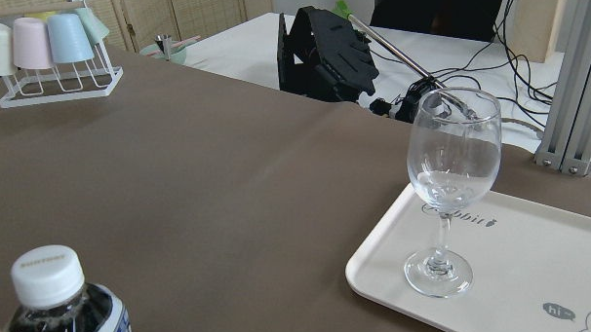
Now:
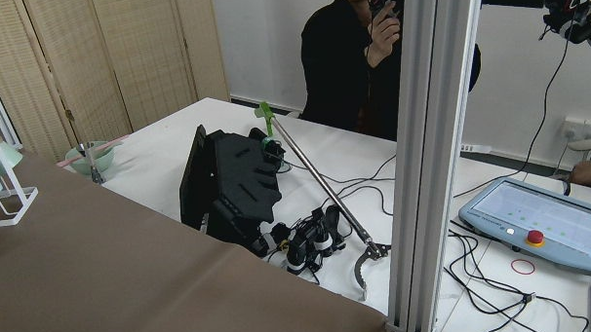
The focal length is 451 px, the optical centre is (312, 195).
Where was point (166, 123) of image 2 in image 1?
[232, 32]
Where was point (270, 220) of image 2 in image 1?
[371, 91]
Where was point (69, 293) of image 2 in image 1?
[179, 143]
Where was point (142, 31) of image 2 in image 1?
out of view
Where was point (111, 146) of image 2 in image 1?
[184, 45]
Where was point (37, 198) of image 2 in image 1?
[124, 76]
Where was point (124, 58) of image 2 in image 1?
out of view
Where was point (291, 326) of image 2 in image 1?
hidden
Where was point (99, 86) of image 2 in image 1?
[156, 6]
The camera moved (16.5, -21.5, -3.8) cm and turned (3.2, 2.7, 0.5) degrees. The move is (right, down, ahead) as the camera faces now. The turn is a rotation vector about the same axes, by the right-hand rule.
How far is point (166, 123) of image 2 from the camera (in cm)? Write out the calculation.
In image 1: (232, 32)
Lens distortion: small
Corrected for the turn = (232, 32) rotated by (-3.2, -2.7, -0.5) degrees = (210, 59)
Parallax in y = 59 - 123 = -64 px
Pixels from centre = 59 - 195 = -136 px
Depth = (focal length · move down - pixels from centre · move ahead) / parallax = (451 · (-21.5) - (-136) · (-3.8)) / (-64) = (-9696.5 - 516.8) / (-64) = -10213.3 / (-64) = 159.6 cm
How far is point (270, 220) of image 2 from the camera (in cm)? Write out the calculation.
In image 1: (371, 91)
Lens distortion: small
Corrected for the turn = (371, 91) rotated by (-3.2, -2.7, -0.5) degrees = (348, 117)
Parallax in y = 117 - 220 = -103 px
Pixels from centre = 117 - 195 = -78 px
Depth = (focal length · move down - pixels from centre · move ahead) / parallax = (451 · (-21.5) - (-78) · (-3.8)) / (-103) = (-9696.5 - 296.4) / (-103) = -9992.9 / (-103) = 97.0 cm
